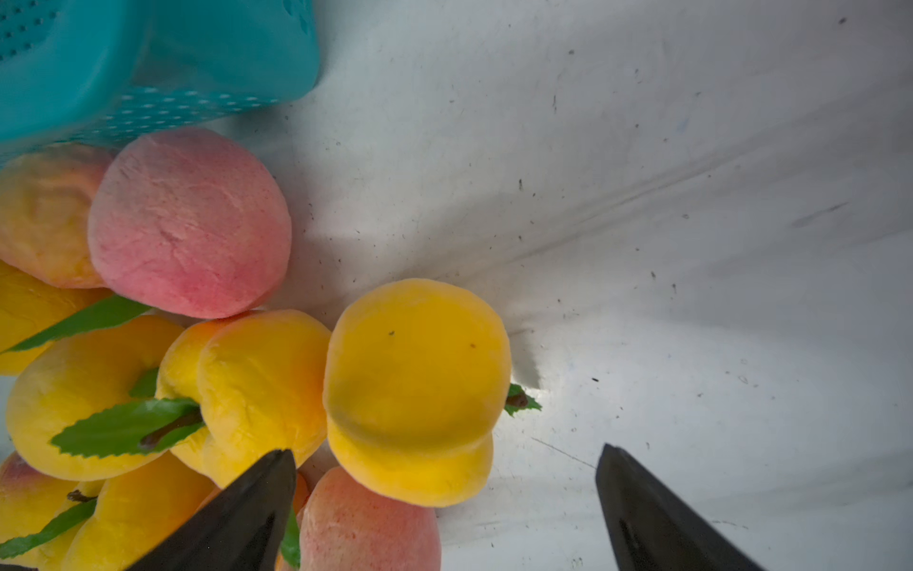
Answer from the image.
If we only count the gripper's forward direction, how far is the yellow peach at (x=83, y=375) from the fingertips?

5.2 cm

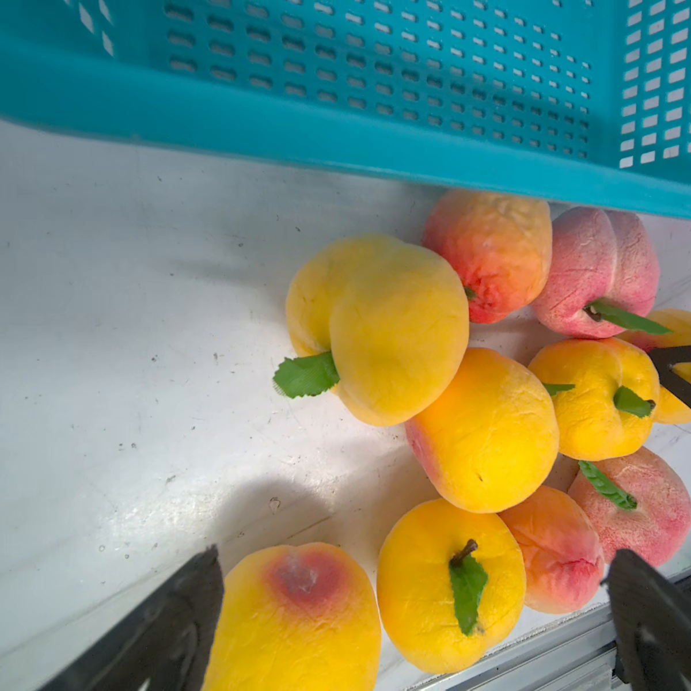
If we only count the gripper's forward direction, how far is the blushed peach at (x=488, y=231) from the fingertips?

11.1 cm

